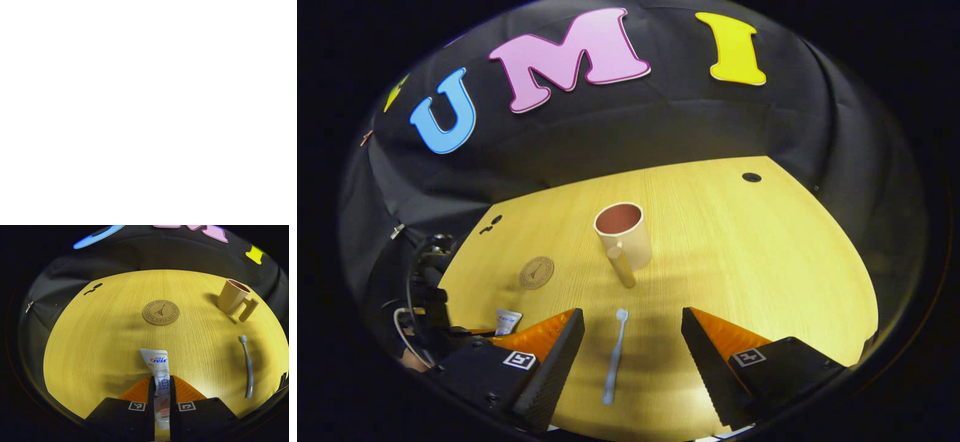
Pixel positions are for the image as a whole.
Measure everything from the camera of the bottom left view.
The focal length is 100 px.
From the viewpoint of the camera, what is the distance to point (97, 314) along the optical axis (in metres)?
0.27

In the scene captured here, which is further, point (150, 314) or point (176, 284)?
point (176, 284)

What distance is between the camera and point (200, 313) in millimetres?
214

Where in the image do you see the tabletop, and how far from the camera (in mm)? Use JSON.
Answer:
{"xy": [105, 339], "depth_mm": 212}

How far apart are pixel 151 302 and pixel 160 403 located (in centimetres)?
26.1

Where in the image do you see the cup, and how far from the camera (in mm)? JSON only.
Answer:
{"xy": [232, 300], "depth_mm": 154}

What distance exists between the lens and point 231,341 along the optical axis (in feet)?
0.51

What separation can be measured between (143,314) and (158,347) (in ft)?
0.33

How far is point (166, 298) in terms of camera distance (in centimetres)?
26.3

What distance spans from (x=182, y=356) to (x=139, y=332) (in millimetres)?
103

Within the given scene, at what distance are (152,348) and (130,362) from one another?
0.168 feet

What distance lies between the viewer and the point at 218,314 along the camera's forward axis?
204 mm

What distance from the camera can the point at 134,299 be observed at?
0.908 ft

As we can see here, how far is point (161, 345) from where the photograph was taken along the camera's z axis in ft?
0.60

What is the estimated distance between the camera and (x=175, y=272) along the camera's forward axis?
383 millimetres

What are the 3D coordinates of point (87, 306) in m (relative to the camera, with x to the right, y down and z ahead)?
(-0.222, -0.116, 0.310)

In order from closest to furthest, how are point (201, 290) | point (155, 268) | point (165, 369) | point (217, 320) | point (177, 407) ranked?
1. point (177, 407)
2. point (165, 369)
3. point (217, 320)
4. point (201, 290)
5. point (155, 268)

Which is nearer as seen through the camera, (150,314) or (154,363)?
(154,363)

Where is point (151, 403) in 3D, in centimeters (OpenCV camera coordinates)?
(0.2, 7.5, 6.8)
